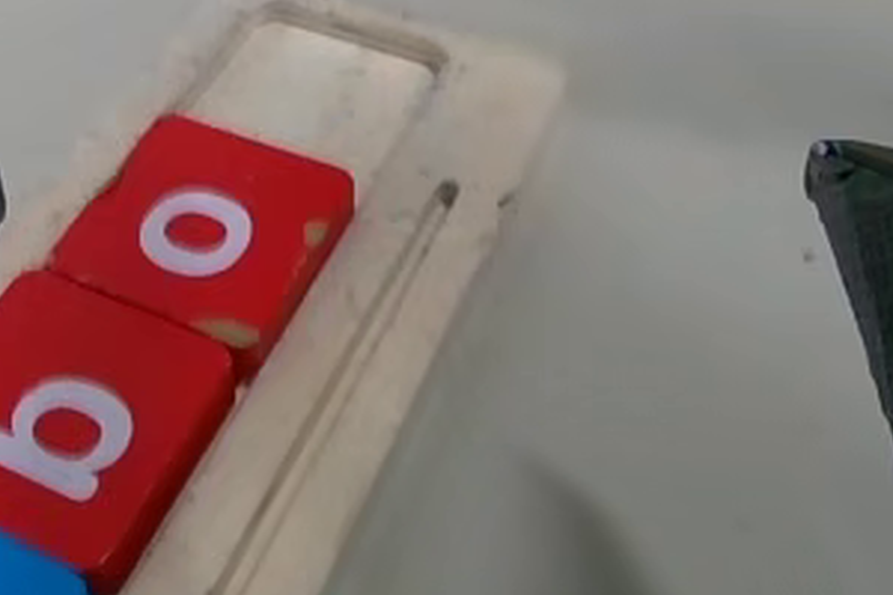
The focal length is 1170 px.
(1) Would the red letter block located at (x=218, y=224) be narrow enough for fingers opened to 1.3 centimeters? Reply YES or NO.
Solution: NO.
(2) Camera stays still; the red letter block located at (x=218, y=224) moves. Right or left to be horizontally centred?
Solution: right
